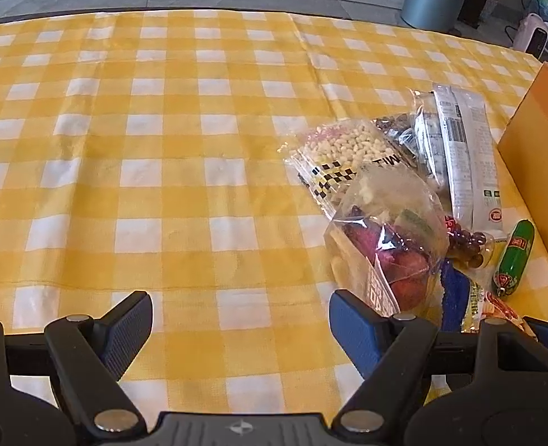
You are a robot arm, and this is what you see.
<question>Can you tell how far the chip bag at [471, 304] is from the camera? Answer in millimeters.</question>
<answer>242mm</answer>
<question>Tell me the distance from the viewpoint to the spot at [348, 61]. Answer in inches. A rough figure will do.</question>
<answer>18in</answer>
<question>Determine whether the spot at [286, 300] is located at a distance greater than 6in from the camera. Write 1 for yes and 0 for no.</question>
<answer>1</answer>
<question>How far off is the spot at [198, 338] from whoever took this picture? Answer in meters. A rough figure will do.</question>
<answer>0.24m</answer>
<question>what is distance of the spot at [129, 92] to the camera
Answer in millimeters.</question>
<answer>367mm</answer>
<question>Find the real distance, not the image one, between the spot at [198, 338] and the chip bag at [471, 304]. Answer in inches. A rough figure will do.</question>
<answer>7in</answer>
